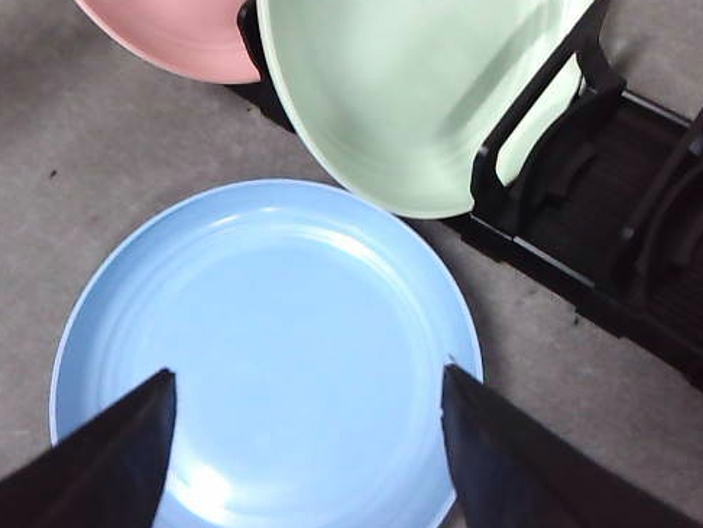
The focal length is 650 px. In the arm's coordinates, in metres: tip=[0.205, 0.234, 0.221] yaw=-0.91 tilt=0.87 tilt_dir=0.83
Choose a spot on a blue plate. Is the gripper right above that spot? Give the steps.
Blue plate: at (304, 317)
Spot straight below the gripper: (385, 495)
Error right in the image ≈ -0.037 m
Error up in the image ≈ 0.083 m
Image right, in the arm's axes = (cos(yaw), sin(yaw)) = (cos(-0.91), sin(-0.91)) = (0.614, -0.790)
Image up, in the arm's axes = (-sin(yaw), cos(yaw)) = (0.790, 0.614)
Move = error right * image right + error up * image up = -0.037 * (0.614, -0.790) + 0.083 * (0.790, 0.614) = (0.043, 0.080) m
Target = tip + move = (0.205, 0.234) + (0.043, 0.080) = (0.248, 0.314) m
Length of the move = sqrt(0.043^2 + 0.080^2) = 0.091 m
Lined up (within 0.02 m)? 0.091 >= 0.02, so no
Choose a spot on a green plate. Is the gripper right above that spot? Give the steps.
Green plate: at (414, 3)
Spot straight below the gripper: (385, 495)
Error right in the image ≈ 0.029 m
Error up in the image ≈ 0.209 m
Image right, in the arm's axes = (cos(yaw), sin(yaw)) = (cos(-0.91), sin(-0.91)) = (0.614, -0.790)
Image up, in the arm's axes = (-sin(yaw), cos(yaw)) = (0.790, 0.614)
Move = error right * image right + error up * image up = 0.029 * (0.614, -0.790) + 0.209 * (0.790, 0.614) = (0.183, 0.105) m
Target = tip + move = (0.205, 0.234) + (0.183, 0.105) = (0.388, 0.339) m
Length of the move = sqrt(0.183^2 + 0.105^2) = 0.211 m
Lined up (within 0.02 m)? 0.211 >= 0.02, so no
